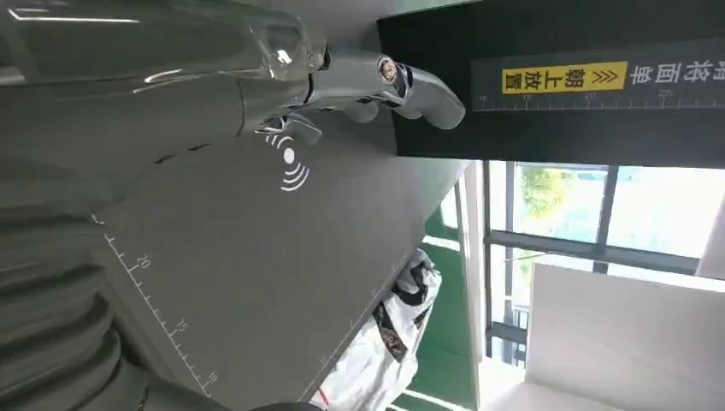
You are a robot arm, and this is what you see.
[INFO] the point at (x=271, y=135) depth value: 26.5 cm
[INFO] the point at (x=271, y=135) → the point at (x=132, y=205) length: 10.9 cm
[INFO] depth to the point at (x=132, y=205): 18.2 cm
